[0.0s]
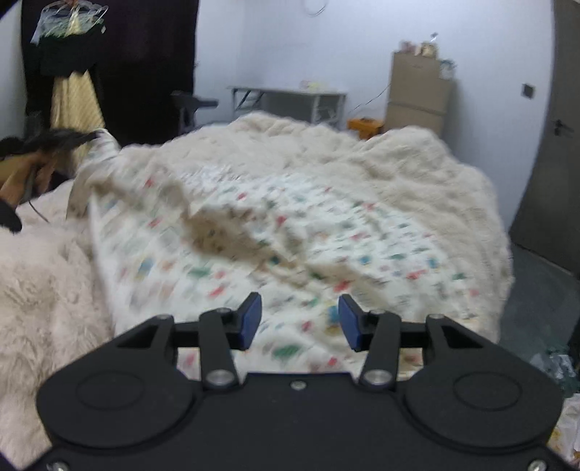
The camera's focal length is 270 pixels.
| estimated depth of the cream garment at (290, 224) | 0.3 meters |
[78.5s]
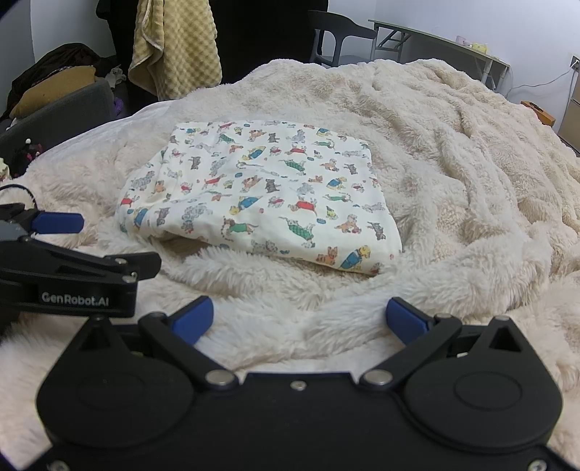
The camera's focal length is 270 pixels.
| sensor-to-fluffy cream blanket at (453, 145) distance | 0.4 meters |
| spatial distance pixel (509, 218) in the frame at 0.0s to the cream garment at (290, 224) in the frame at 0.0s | 2.1 meters |
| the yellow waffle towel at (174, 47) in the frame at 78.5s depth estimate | 0.7 meters |
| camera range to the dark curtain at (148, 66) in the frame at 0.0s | 1.6 meters |
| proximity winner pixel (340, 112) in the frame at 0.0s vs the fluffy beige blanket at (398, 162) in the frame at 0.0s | the fluffy beige blanket at (398, 162) in the frame at 0.0s |
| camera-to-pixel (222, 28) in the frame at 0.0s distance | 2.1 meters |
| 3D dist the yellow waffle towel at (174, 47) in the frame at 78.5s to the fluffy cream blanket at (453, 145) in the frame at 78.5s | 1.0 meters |
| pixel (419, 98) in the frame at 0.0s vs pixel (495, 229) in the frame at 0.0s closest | pixel (495, 229) in the frame at 0.0s |
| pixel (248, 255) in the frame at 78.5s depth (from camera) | 0.2 meters |
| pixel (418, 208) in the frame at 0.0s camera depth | 0.5 meters |
